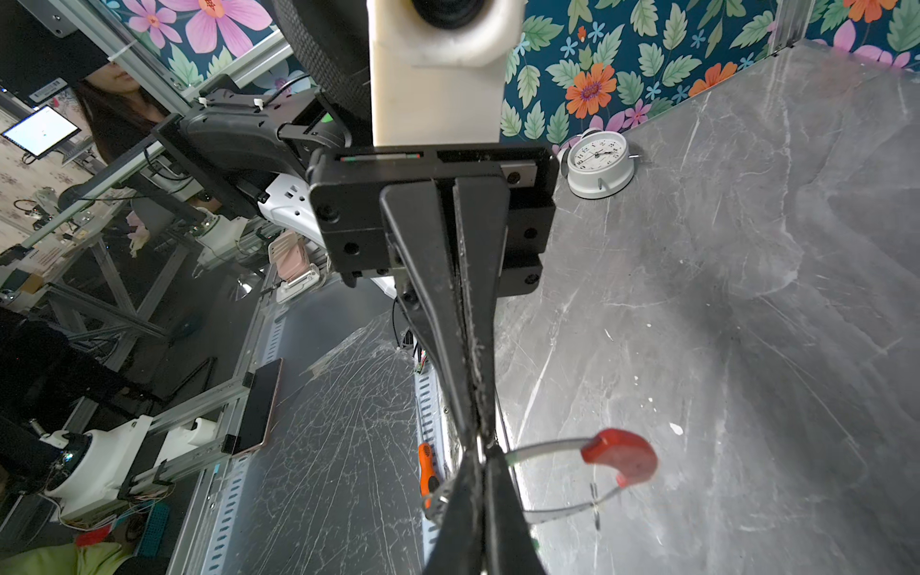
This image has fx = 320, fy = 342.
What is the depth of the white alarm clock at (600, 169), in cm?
59.6
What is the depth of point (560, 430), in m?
0.397
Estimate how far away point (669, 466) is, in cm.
33.6
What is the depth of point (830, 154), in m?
0.451
